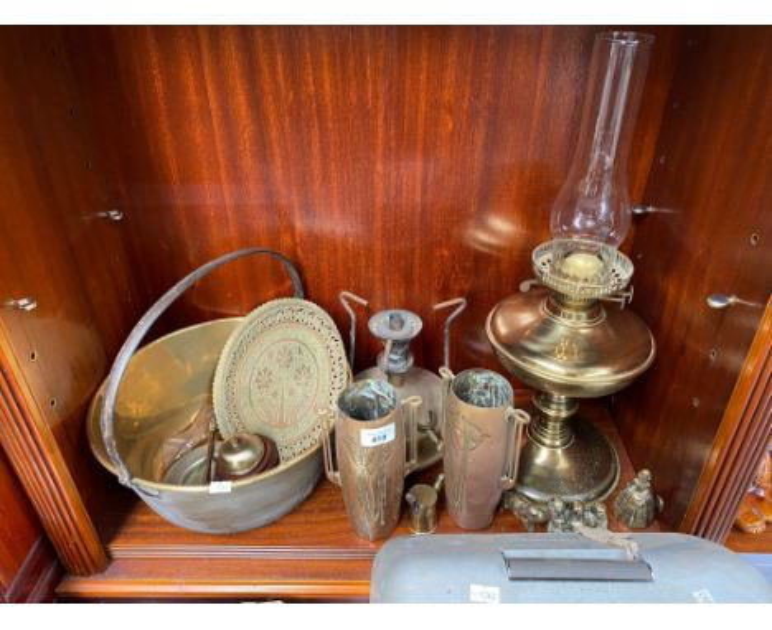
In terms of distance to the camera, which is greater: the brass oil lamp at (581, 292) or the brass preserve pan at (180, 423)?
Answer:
The brass preserve pan
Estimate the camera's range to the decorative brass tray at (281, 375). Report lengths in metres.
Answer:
About 1.027 m
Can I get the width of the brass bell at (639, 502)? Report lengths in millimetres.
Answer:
About 50 mm
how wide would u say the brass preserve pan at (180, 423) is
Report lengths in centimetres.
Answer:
About 31.6 cm
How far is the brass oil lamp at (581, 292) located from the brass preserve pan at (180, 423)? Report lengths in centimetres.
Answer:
About 52.2 cm
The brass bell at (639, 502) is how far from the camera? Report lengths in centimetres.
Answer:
About 93.8 cm
